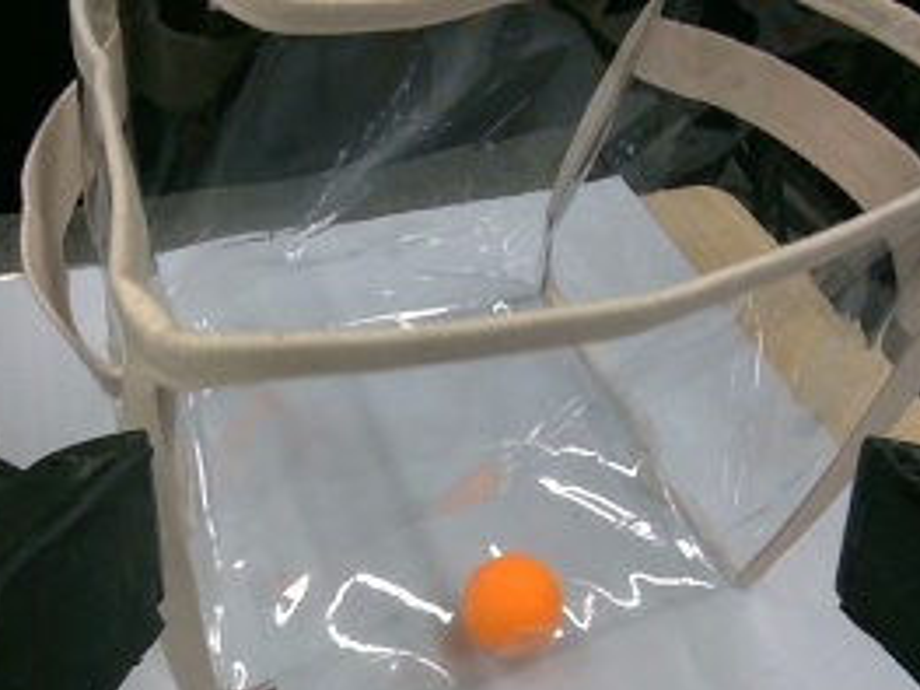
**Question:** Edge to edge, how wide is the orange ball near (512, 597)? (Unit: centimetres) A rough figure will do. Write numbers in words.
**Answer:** Four centimetres.

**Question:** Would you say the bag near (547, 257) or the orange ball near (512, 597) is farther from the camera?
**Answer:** The bag.

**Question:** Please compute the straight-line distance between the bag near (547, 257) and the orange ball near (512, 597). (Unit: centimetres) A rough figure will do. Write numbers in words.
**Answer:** Twenty-one centimetres.

